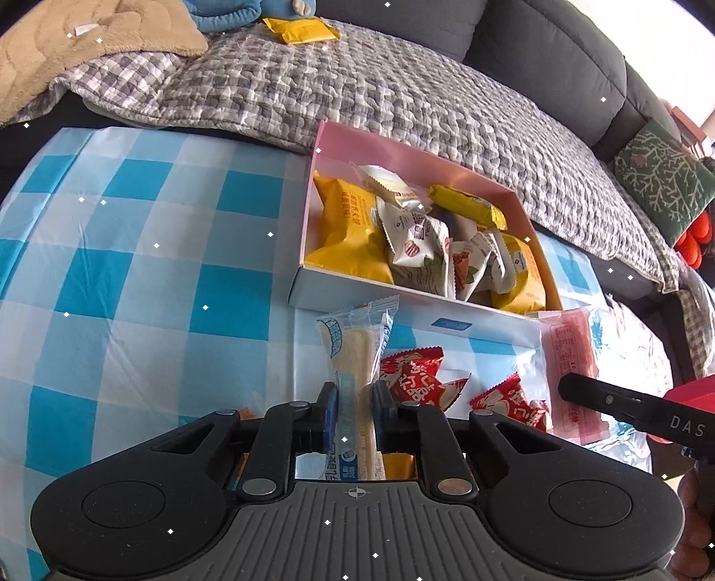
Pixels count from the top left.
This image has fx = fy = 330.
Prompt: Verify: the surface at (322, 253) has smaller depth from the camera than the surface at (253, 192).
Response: yes

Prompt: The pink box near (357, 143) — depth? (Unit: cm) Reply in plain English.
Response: About 32.2 cm from the camera.

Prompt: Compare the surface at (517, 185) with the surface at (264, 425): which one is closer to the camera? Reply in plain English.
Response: Should be the surface at (264, 425).

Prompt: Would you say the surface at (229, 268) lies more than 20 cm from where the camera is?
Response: yes

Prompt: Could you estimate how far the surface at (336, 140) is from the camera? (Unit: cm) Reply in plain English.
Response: I'd say 31.8 cm.

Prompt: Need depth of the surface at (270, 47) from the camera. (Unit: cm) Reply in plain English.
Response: Roughly 34.5 cm from the viewpoint.

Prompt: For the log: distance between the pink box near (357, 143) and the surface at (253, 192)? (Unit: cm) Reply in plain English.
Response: About 12.4 cm.

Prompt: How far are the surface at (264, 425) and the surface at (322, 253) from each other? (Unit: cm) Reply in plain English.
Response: About 15.0 cm.

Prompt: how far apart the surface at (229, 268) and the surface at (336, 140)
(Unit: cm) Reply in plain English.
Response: Just about 18.3 cm.

